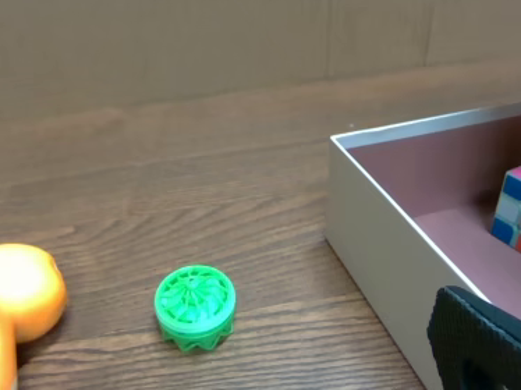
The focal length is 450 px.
[INFO] the green cap - width: 49 millimetres
[INFO] the box camera range: 338 millimetres
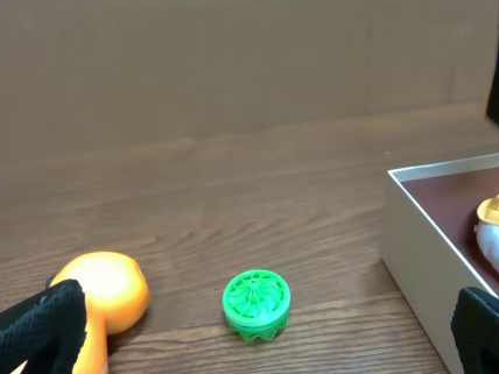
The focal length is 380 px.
[INFO] the round green plastic spoked toy seen at <255, 293> - width: 49 millimetres
[INFO] the round green plastic spoked toy seen at <255, 293> camera range: 287 millimetres
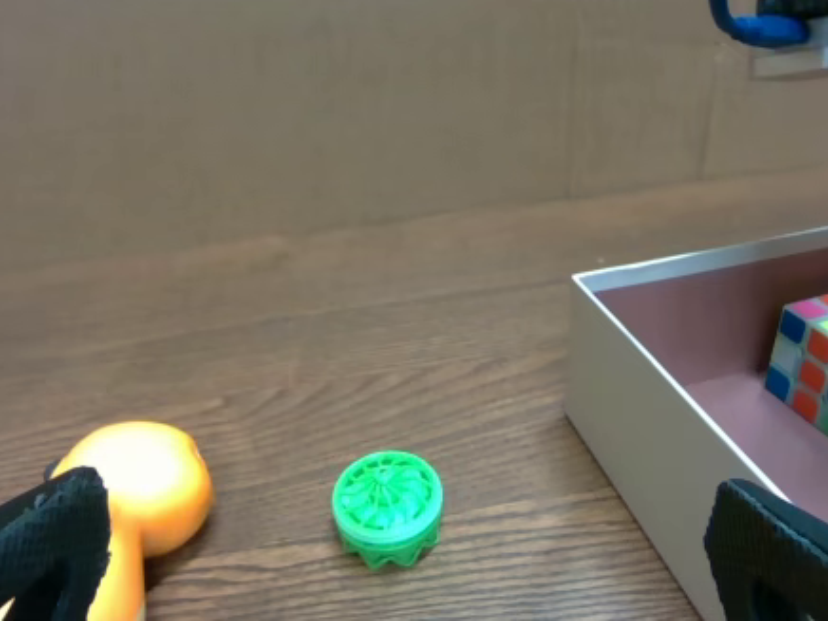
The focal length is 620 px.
[INFO] the green round cap - width: 48 millimetres
[INFO] the green round cap camera range: 284 millimetres
